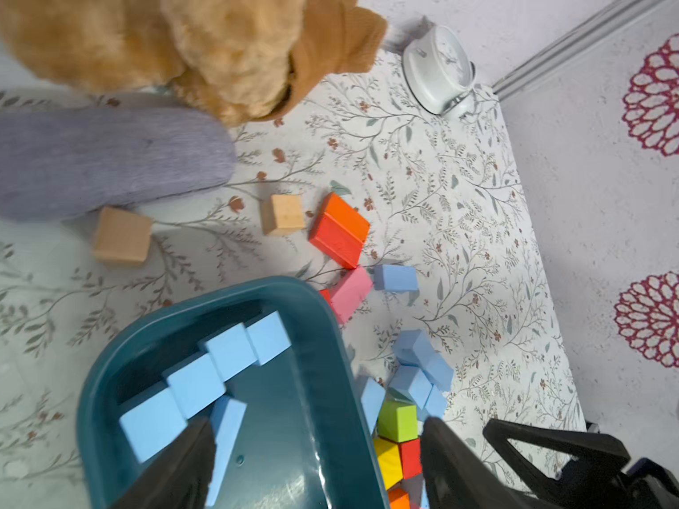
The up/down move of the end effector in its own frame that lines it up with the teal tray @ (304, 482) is 18.1 cm down.
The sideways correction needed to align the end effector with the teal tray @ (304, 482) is 1.6 cm to the left.
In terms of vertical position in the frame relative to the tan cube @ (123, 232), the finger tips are further down.
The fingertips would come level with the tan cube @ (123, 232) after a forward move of 12.0 cm.
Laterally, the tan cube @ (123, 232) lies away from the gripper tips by 12.9 cm to the left.
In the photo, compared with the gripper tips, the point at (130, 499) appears lower.
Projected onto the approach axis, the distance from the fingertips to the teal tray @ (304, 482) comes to 8.5 cm.
